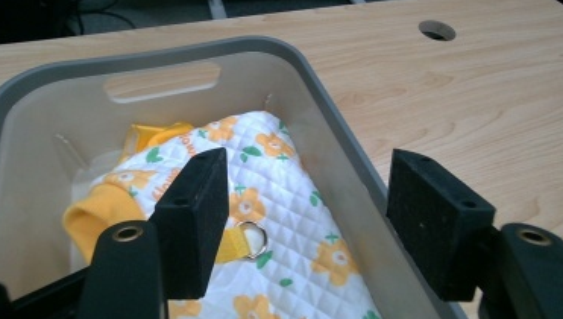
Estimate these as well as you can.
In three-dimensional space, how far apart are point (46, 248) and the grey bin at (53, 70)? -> It comes to 11.0cm.
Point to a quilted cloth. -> (290, 224)
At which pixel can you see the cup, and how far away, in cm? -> I can't find the cup in this picture.
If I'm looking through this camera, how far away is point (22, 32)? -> Depth: 108.3cm.
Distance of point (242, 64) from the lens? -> Point (242, 64) sits about 25.1cm away.
